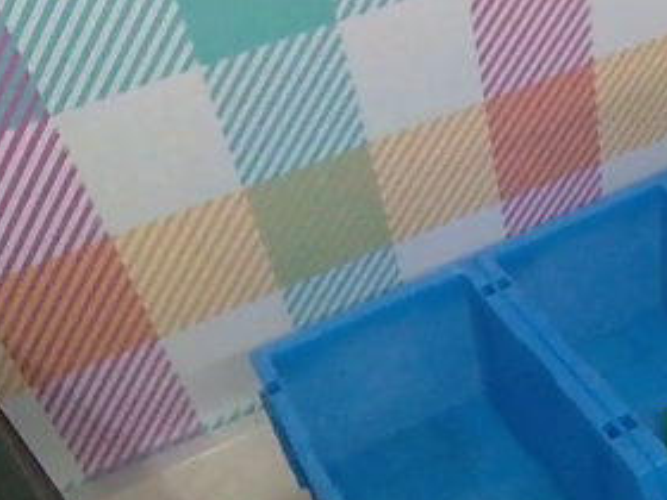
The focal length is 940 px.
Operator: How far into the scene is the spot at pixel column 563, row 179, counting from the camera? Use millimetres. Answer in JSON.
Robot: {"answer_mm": 706}
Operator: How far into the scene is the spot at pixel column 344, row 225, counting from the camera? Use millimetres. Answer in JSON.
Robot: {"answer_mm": 665}
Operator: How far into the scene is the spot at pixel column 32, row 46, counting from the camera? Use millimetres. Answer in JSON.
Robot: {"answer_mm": 540}
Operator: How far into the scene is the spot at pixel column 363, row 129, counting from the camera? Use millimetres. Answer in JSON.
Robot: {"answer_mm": 629}
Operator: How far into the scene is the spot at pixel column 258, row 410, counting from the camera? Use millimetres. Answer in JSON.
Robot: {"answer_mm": 711}
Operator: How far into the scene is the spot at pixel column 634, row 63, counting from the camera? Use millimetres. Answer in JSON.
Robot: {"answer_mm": 669}
